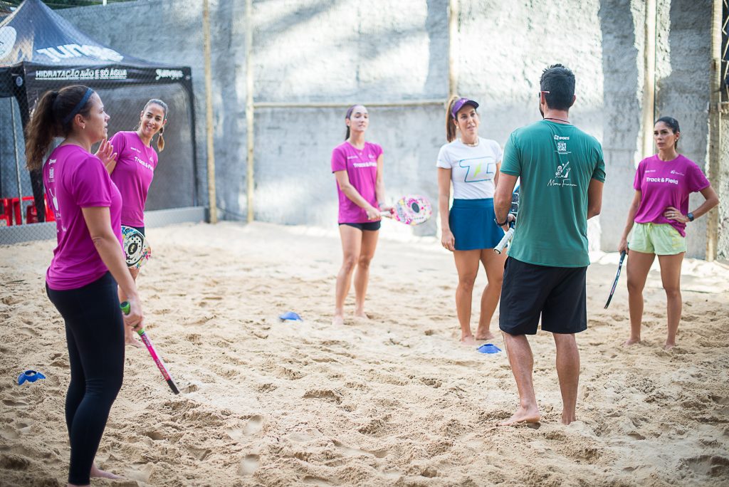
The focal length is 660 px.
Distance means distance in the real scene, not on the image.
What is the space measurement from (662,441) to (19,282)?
598 centimetres

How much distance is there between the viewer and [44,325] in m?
5.13

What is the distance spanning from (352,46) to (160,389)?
7.32m

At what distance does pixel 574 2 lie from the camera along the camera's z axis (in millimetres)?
8305

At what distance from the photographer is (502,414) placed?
139 inches

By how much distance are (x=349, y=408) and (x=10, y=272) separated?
4.97m

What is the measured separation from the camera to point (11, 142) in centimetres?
1145

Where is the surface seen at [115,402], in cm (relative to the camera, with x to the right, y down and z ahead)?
(-141, 90, 371)

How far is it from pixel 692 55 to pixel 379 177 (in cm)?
462

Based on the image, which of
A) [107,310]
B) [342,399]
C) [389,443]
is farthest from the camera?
[342,399]

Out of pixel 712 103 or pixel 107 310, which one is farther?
pixel 712 103

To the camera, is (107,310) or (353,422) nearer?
(107,310)

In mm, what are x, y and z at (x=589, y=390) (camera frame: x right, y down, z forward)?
(1342, 876, 3910)

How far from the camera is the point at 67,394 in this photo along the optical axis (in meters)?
2.69

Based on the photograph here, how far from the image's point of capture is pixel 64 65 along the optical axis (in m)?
9.09

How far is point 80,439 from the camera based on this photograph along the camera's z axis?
255cm

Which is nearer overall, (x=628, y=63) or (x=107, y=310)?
(x=107, y=310)

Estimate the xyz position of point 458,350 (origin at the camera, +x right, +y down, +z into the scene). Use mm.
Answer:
(685, 779, 4770)

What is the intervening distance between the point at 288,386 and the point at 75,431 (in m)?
1.60

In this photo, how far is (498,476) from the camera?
2.83 metres

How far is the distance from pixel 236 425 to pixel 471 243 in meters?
2.13

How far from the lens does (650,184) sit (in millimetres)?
4629

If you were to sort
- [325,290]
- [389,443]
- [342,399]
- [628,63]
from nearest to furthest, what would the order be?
1. [389,443]
2. [342,399]
3. [325,290]
4. [628,63]
